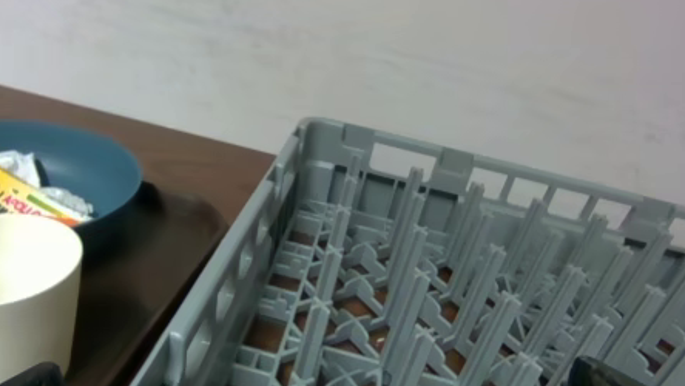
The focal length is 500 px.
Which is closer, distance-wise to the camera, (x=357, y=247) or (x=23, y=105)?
(x=357, y=247)

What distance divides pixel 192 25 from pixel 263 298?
37.7 centimetres

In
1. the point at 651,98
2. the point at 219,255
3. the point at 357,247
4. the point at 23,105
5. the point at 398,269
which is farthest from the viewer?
the point at 23,105

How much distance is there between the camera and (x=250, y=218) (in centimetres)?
29.0

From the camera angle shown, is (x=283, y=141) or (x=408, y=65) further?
(x=283, y=141)

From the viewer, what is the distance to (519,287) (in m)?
0.450

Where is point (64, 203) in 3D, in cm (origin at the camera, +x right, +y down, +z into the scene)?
(-22.7, 0.8, 39.1)

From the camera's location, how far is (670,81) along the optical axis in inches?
21.75

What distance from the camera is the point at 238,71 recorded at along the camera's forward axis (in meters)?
0.602

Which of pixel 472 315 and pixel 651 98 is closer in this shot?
pixel 472 315

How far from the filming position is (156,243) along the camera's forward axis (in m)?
0.409

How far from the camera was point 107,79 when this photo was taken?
0.625 m

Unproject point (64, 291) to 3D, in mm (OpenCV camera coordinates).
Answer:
(-137, 48, 233)

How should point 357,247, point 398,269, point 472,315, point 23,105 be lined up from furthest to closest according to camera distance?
1. point 23,105
2. point 357,247
3. point 398,269
4. point 472,315

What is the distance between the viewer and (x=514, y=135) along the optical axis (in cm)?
59.2

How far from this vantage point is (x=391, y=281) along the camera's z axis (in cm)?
41.8

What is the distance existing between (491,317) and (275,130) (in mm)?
394

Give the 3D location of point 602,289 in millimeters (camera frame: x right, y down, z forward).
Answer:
(219, 82, 434)

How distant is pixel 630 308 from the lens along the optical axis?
0.448 meters

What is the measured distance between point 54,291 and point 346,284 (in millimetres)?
218

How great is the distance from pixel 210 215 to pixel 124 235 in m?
0.083

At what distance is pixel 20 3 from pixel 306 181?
438mm

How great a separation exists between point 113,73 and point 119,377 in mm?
456
